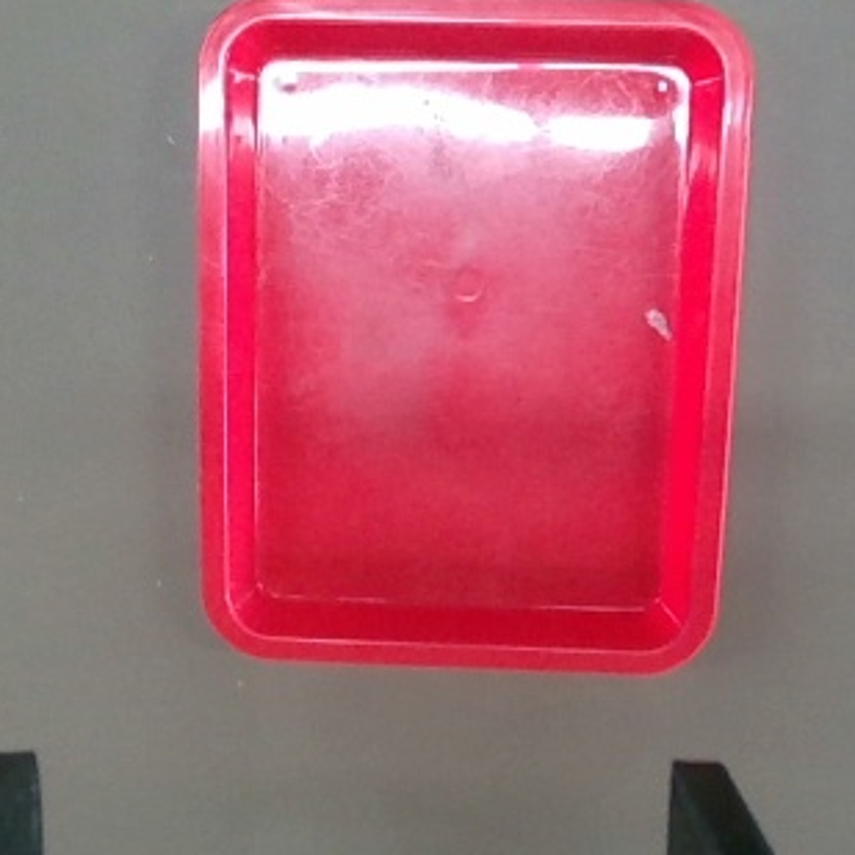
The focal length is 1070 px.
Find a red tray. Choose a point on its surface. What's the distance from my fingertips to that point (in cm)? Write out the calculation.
Where the fingertips would meet: pixel (365, 784), depth ≈ 16.4 cm
Red tray: pixel (474, 322), depth ≈ 55.6 cm
Ahead = object depth - fingertip depth = 55.6 - 16.4 = 39.2 cm
Right of the fingertips ≈ 3.1 cm
Down from the fingertips ≈ -9.7 cm
Total distance = sqrt(ahead^2 + right^2 + down^2) = sqrt(39.2^2 + 3.1^2 + (-9.7)^2) = 40.5 cm
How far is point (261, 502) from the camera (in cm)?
57.5
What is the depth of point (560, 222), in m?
0.546
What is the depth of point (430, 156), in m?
0.543
